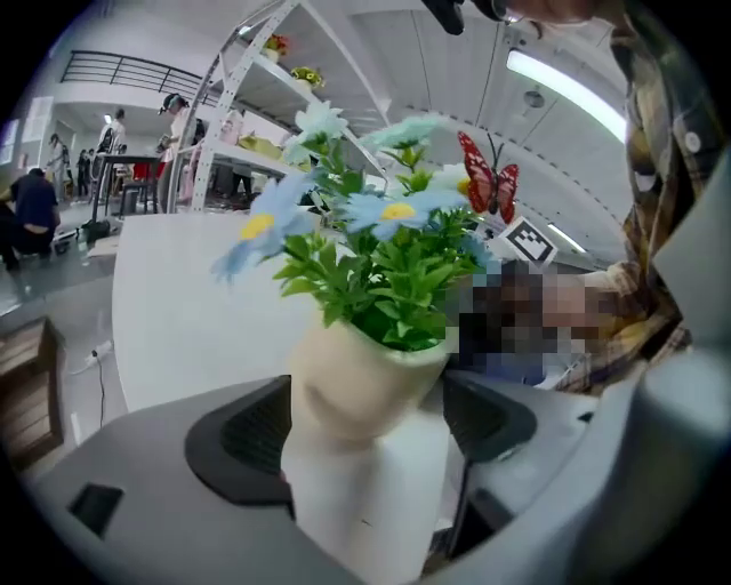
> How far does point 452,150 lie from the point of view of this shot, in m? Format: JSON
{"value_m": 2.701}
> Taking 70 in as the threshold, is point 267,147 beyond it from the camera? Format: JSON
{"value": false}
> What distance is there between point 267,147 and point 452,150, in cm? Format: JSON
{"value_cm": 362.5}
